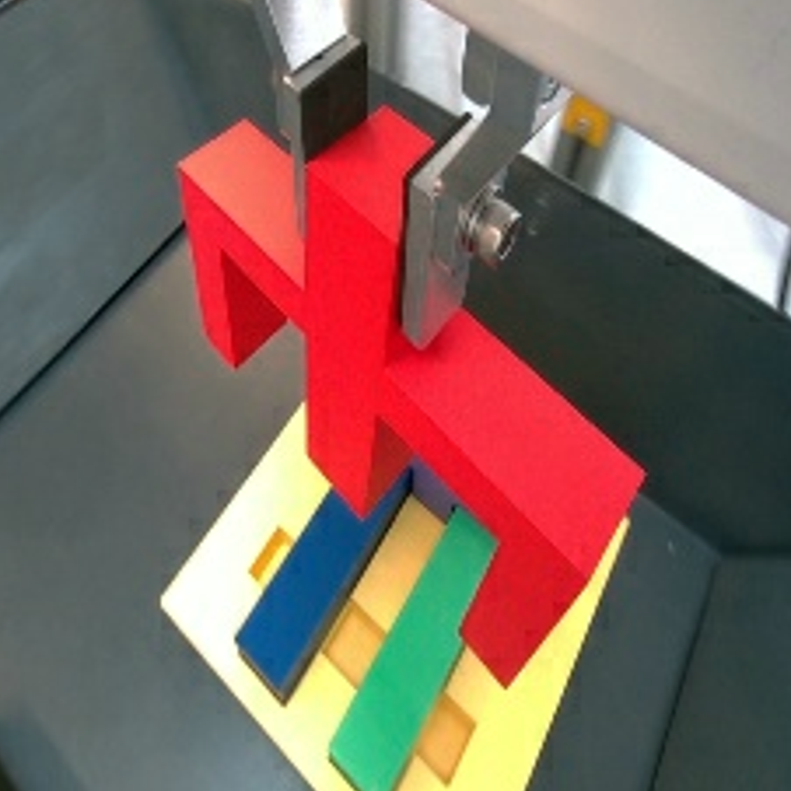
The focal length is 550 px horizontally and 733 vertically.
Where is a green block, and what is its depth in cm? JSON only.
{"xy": [376, 736], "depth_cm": 30.0}
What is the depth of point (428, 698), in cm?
30.7
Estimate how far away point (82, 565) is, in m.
0.424
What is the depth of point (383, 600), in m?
0.358
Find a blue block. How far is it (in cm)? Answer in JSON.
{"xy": [309, 589], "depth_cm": 33.5}
